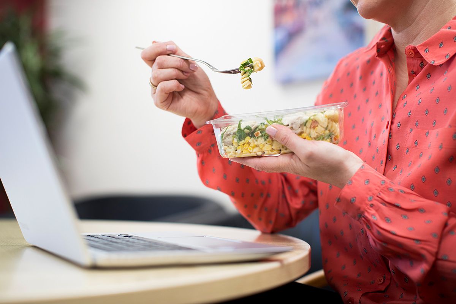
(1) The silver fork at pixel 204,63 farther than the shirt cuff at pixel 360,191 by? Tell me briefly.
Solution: Around 152 millimeters, I think.
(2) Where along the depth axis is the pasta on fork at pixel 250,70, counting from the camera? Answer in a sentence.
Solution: Its depth is about 901 millimeters.
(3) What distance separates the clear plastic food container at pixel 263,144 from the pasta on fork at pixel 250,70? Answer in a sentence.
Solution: They're about 141 millimeters apart.
